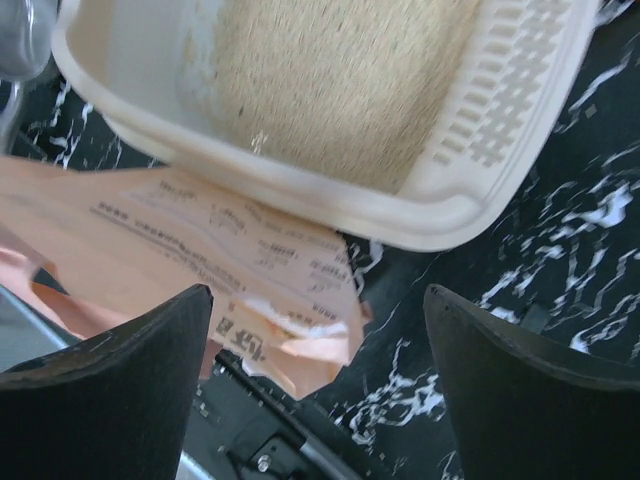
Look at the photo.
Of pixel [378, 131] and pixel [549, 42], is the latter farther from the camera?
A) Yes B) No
B
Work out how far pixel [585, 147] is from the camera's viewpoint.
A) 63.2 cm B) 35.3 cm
B
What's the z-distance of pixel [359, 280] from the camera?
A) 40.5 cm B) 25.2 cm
A
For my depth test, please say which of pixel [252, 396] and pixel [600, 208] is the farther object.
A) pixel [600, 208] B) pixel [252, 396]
B
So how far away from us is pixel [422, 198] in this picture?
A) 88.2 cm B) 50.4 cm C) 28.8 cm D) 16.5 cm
C
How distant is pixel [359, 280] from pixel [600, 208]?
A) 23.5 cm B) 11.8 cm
A
